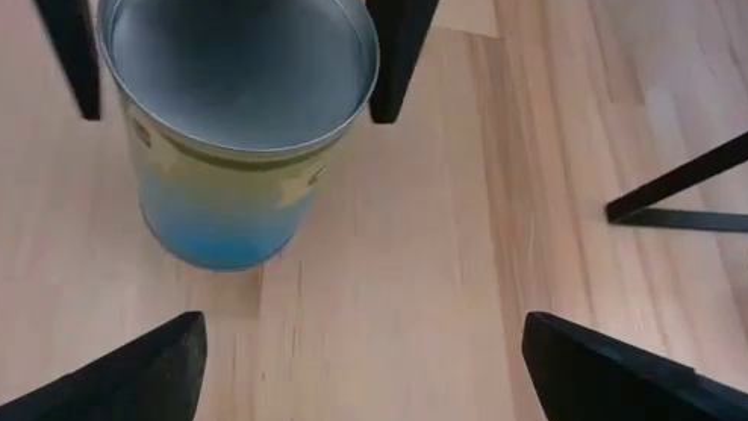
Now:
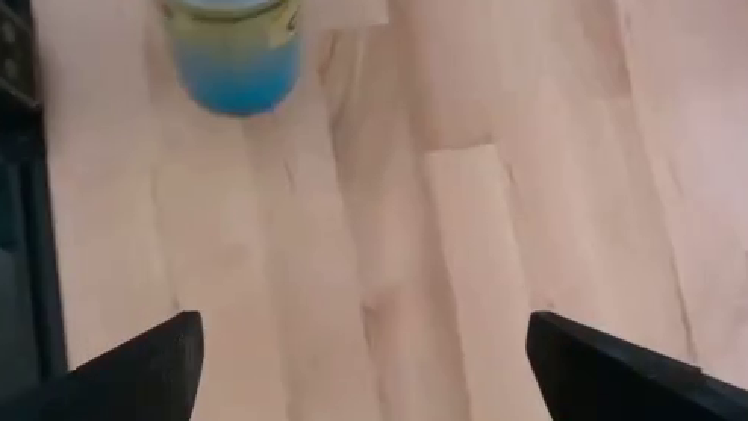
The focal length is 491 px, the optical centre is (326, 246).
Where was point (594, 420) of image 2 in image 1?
on the gripper
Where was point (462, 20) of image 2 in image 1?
[15, 167]
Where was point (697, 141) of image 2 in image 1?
[343, 407]
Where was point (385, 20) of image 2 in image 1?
out of view
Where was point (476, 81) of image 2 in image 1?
out of view
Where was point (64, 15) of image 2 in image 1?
out of view
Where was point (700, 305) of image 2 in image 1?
out of view
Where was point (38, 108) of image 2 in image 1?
out of view
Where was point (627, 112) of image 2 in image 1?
[241, 347]
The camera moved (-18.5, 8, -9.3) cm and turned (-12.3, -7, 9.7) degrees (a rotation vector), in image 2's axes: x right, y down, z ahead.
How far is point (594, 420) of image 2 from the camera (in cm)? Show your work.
Match in image 1: it moves with the camera, so can't triangulate
Estimated depth ≈ 8.5 cm
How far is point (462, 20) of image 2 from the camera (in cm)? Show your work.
Match in image 1: (15, 167)
Lens distortion: small
Corrected for the turn = (15, 167) rotated by (12.3, 7, -9.7) degrees = (64, 112)
Shift in x = 64 - 462 = -398 px
Pixels from centre = 64 - 326 = -262 px
Depth = (focal length * move right - pixels from centre * move ahead) / shift = (491 * (-18.5) - (-262) * (-9.3)) / (-398) = (-9083.5 - 2436.6) / (-398) = -11520.1 / (-398) = 28.9 cm
